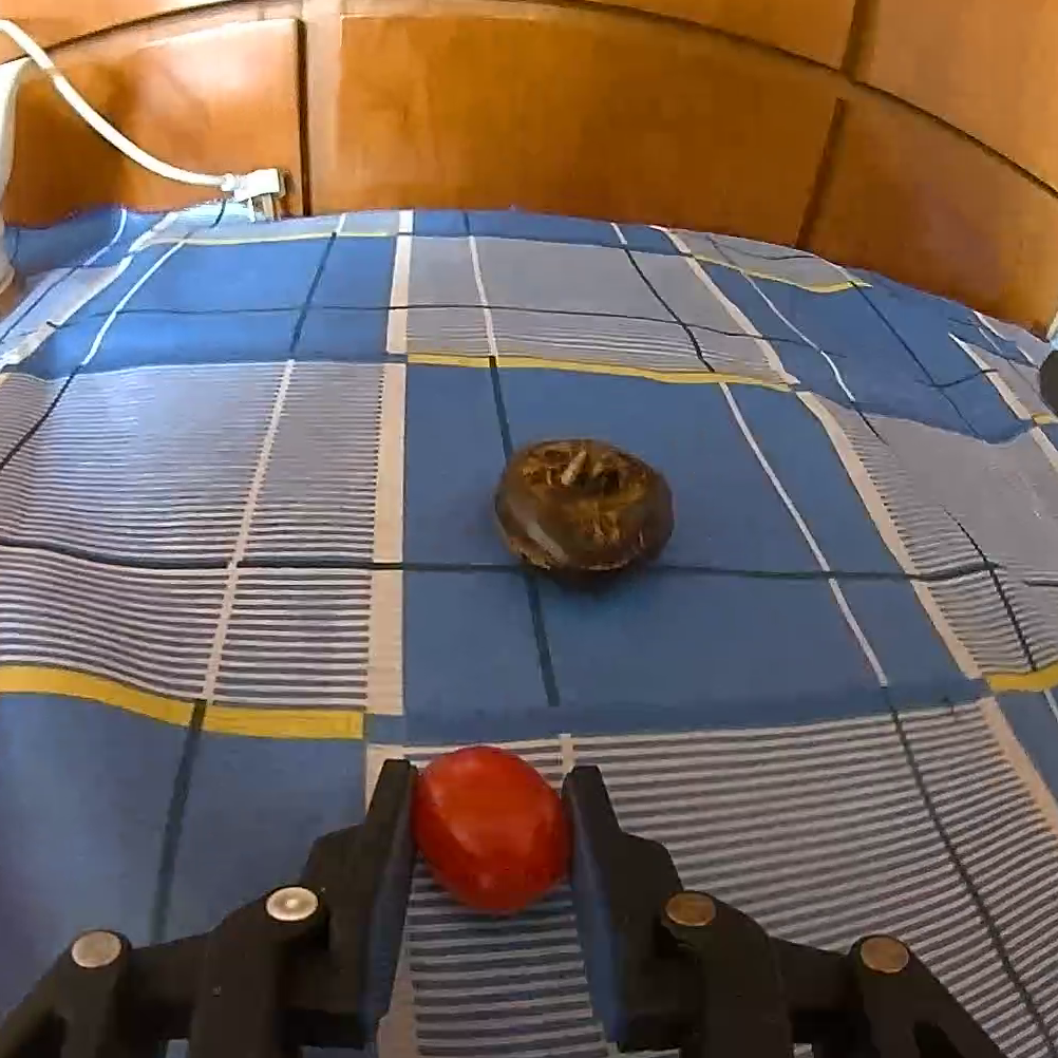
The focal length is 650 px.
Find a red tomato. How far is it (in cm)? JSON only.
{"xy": [489, 824], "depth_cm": 10.3}
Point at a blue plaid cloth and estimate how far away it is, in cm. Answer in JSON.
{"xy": [976, 676], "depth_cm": 15.9}
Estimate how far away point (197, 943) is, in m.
0.069
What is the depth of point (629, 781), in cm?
13.1
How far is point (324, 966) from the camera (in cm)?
6.8
